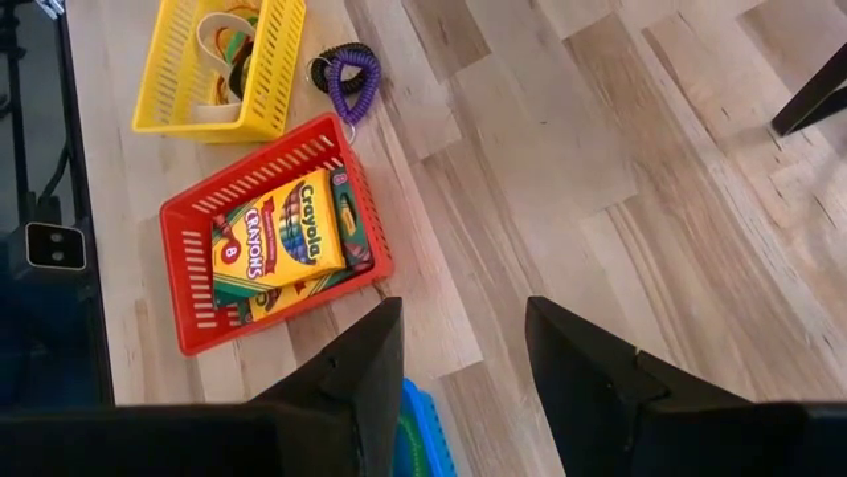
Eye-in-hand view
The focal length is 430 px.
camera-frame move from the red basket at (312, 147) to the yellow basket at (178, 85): 5.3 inches left, 2.7 inches up and 2.8 inches forward
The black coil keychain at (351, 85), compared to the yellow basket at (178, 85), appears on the right side in the image.
